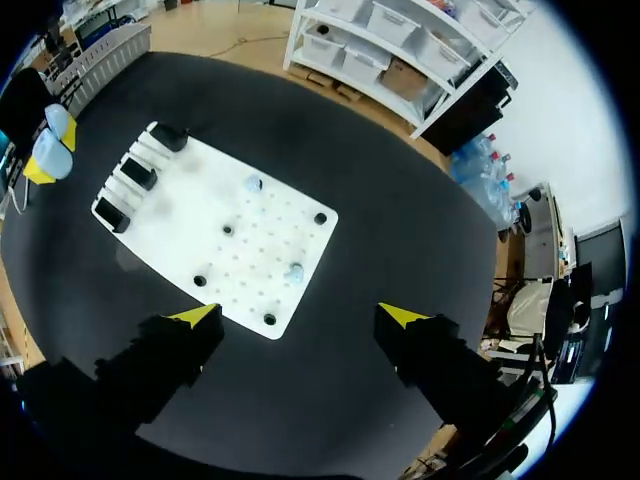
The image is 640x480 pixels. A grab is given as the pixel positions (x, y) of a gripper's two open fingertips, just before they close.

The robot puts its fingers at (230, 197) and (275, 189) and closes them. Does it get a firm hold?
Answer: Yes

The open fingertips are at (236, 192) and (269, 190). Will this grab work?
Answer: Yes

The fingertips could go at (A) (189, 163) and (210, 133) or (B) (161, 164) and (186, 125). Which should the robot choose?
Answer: B

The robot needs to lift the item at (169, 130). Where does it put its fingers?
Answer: [[160, 157], [181, 128]]

